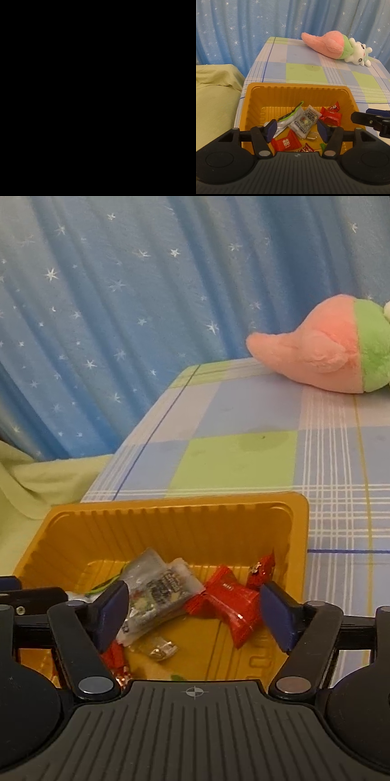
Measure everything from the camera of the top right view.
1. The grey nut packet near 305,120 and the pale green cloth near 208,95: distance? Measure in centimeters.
I'd say 80.1 centimetres.
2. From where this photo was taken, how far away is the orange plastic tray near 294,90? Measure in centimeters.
Depth: 27.7 centimetres.
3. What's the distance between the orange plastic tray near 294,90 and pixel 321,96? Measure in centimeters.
Just about 7.6 centimetres.
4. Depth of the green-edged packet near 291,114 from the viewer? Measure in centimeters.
Estimated at 25.8 centimetres.
